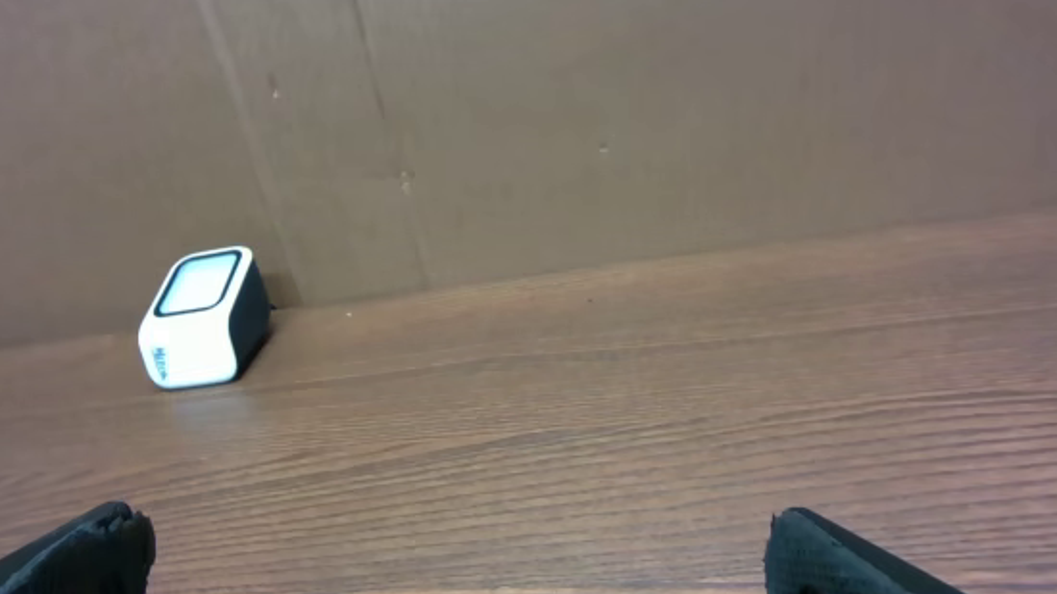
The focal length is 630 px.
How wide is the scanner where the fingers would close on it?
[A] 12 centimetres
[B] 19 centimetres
[A]
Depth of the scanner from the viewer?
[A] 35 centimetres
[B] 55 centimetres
[B]
